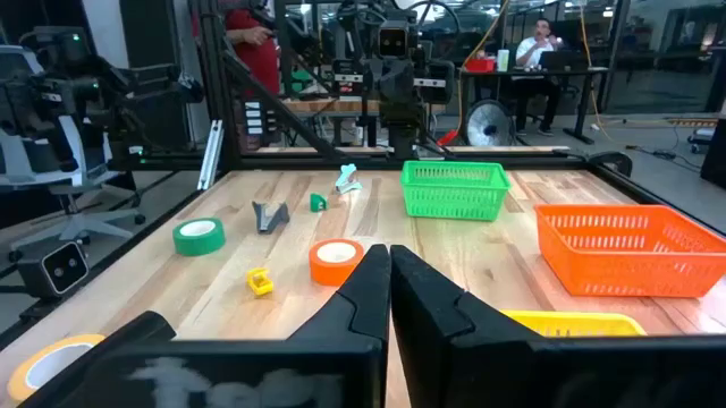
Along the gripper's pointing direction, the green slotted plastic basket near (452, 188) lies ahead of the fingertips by 39 centimetres.
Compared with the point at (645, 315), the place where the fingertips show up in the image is higher.
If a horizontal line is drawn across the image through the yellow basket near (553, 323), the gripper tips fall above it.
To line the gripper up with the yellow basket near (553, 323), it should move 12 centimetres right and 11 centimetres down.
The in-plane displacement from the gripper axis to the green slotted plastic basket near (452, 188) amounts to 11 centimetres right and 10 centimetres down.
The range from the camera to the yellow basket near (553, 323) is 26 centimetres.
